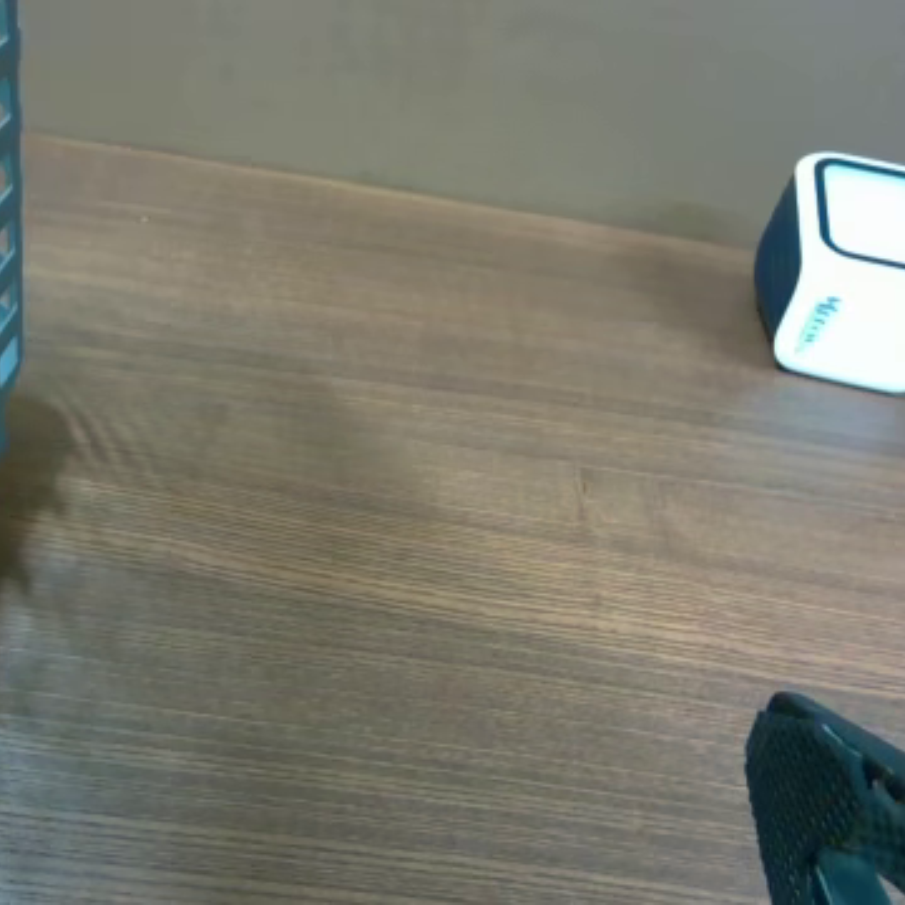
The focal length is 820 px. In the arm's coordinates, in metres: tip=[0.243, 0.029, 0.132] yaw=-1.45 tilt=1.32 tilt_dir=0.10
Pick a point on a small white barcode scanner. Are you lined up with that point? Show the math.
Small white barcode scanner: pixel (866, 297)
Going straight down, the gripper lands: below the picture
Gap right in the picture ~ 0.290 m
Gap up in the picture ~ 0.327 m
Picture right, in the arm's axes = (cos(yaw), sin(yaw)) = (cos(-1.45), sin(-1.45)) = (0.121, -0.993)
Picture up, in the arm's axes = (-sin(yaw), cos(yaw)) = (0.993, 0.121)
Move = gap right * picture right + gap up * picture up = 0.290 * (0.121, -0.993) + 0.327 * (0.993, 0.121) = (0.360, -0.248) m
New position = tip + move = (0.243, 0.029) + (0.360, -0.248) = (0.603, -0.219) m
Distance to move = sqrt(0.360**2 + (-0.248)**2) = 0.437 m
Lined up (within 0.02 m)? 0.437 >= 0.02, so no
